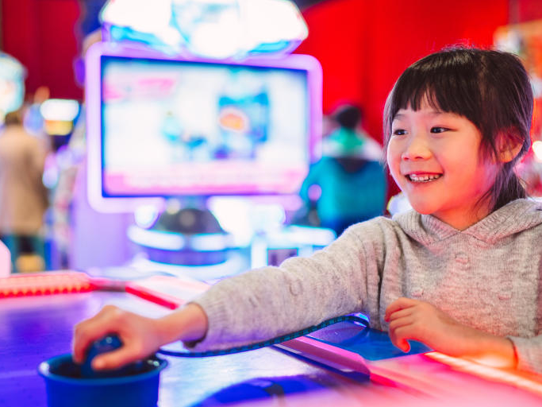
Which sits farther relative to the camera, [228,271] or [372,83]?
[372,83]

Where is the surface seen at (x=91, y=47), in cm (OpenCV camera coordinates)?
(-66, -58, 237)

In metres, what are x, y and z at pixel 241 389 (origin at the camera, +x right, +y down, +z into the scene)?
(-0.03, 0.19, 0.65)

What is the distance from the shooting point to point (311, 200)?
336 centimetres

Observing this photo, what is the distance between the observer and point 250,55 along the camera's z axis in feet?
9.45

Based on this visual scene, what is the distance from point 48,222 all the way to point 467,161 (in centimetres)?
469

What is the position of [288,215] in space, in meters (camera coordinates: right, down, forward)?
(0.10, 0.07, 3.90)

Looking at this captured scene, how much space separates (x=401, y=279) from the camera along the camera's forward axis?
922 millimetres

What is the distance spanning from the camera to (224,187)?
8.69 feet

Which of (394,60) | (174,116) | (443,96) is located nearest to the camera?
(443,96)

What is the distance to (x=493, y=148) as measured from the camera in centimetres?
84

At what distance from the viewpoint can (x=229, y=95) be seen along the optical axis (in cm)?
265

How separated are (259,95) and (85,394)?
7.44ft

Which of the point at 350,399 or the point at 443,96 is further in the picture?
the point at 443,96

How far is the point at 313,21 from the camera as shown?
7.11 m

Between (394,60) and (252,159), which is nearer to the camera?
(252,159)

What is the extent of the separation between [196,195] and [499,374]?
203 cm

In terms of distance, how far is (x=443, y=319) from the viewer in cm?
75

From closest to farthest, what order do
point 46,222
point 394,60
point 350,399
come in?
point 350,399
point 46,222
point 394,60

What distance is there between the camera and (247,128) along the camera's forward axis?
271 cm

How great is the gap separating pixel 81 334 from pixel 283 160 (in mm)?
2285

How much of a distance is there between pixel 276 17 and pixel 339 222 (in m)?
1.06

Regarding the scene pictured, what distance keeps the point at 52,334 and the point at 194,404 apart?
0.38 metres
